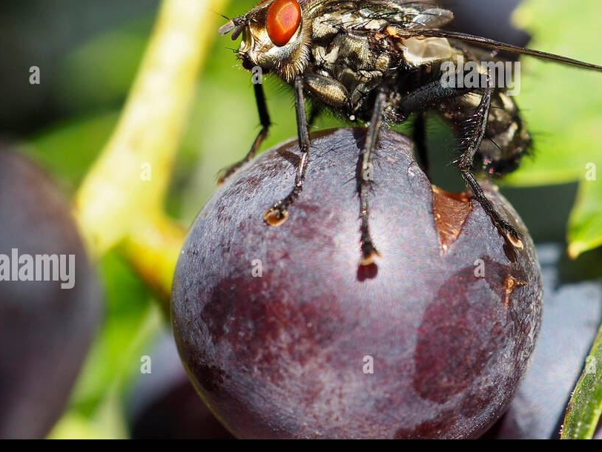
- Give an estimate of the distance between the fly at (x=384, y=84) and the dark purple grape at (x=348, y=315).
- 0.012 metres
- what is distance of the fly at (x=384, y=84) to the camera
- 0.058 metres
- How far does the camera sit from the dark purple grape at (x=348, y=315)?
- 0.049 metres
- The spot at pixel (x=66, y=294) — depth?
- 0.054 metres
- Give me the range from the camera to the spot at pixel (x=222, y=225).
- 0.051 metres
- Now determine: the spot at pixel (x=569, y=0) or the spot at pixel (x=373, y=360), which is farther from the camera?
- The spot at pixel (x=569, y=0)
